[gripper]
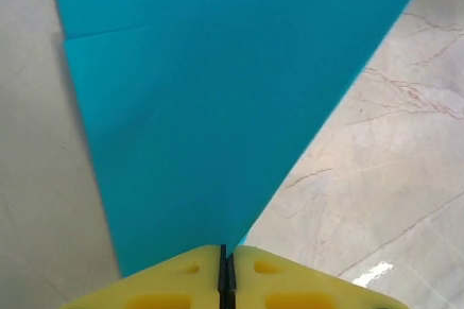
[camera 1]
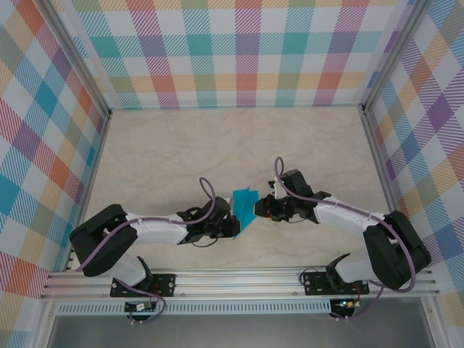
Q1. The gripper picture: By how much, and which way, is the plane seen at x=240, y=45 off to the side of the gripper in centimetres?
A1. Right: 0.4 centimeters

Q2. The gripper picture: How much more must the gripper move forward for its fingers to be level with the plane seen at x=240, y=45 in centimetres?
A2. Around 3.8 centimeters

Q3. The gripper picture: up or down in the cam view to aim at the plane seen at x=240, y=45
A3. Up

